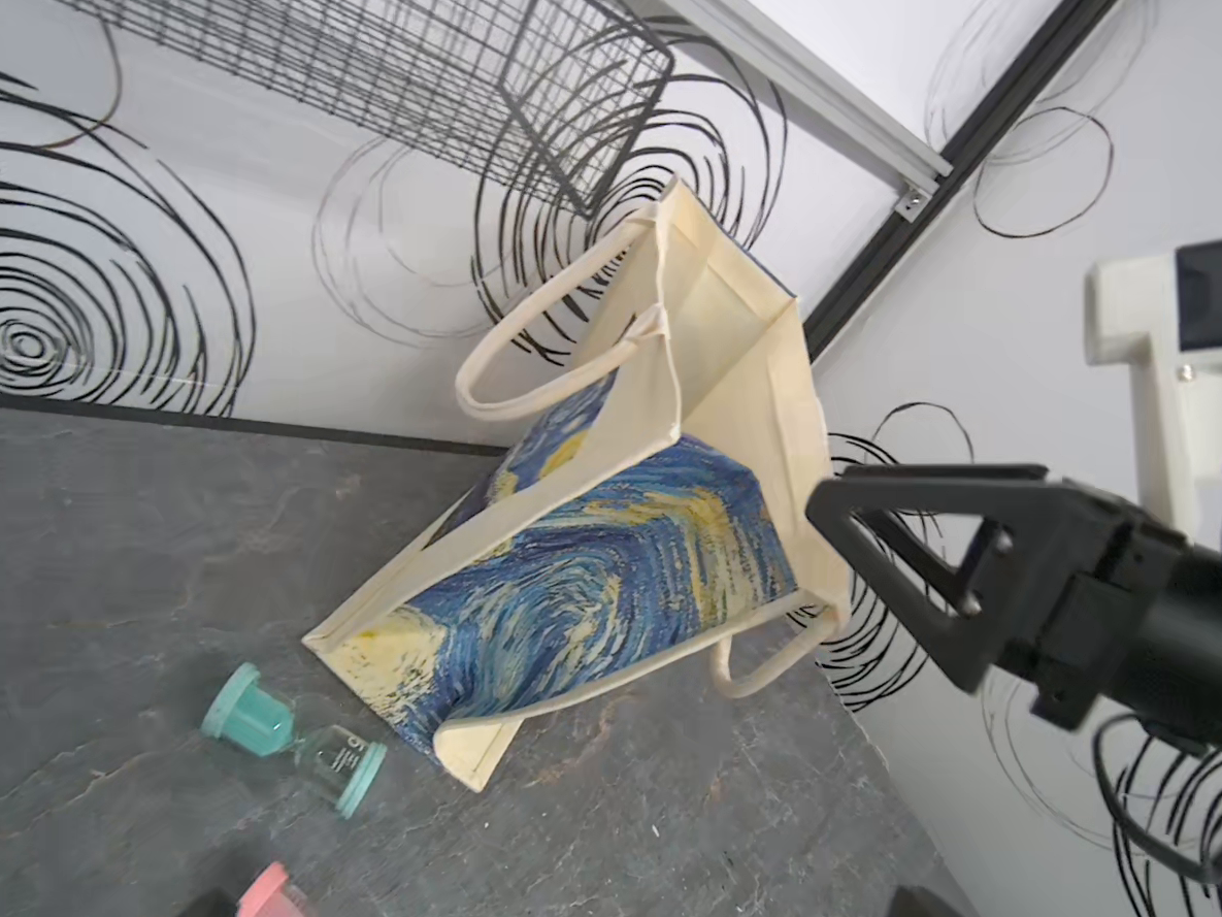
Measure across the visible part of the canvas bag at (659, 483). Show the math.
Actual size: about 40.0 cm
Edges: (403, 735), (803, 343)
Apparent size = sqrt((803 - 403)^2 + (735 - 343)^2) = 560 px
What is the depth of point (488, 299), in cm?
65.2
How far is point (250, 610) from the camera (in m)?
0.48
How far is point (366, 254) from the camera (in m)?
0.57
